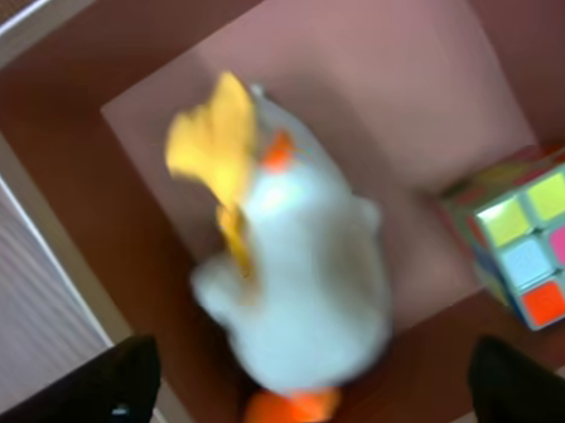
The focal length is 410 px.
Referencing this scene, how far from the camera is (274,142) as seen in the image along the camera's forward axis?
16.5cm

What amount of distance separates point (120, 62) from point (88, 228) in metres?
0.076

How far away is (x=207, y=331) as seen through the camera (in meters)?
0.197

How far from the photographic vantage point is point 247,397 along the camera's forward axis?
193 mm

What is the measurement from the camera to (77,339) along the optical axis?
0.243m

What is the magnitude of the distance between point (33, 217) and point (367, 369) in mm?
165

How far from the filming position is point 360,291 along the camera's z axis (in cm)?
16.2

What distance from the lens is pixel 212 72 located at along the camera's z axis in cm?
21.2

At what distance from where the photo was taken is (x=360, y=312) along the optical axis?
162mm

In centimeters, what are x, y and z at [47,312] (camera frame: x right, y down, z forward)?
(-13.5, 5.8, 24.3)

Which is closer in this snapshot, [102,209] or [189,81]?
[102,209]

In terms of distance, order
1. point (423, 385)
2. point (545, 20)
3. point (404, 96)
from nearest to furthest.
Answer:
1. point (545, 20)
2. point (423, 385)
3. point (404, 96)

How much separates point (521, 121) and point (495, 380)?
0.165 meters

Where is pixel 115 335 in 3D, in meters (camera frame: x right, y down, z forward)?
(-0.056, 0.042, 0.142)

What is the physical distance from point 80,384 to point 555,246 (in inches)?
6.66

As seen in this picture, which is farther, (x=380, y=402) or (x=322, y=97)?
(x=322, y=97)

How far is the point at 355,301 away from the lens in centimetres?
16.1

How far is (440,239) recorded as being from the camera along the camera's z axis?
0.701 feet

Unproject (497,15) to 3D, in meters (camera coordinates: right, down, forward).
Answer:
(0.096, -0.087, 0.174)

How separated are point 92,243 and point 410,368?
15.1cm

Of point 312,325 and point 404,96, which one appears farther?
point 404,96

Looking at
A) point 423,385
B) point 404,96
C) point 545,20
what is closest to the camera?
point 545,20

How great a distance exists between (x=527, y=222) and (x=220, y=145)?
12.7 centimetres
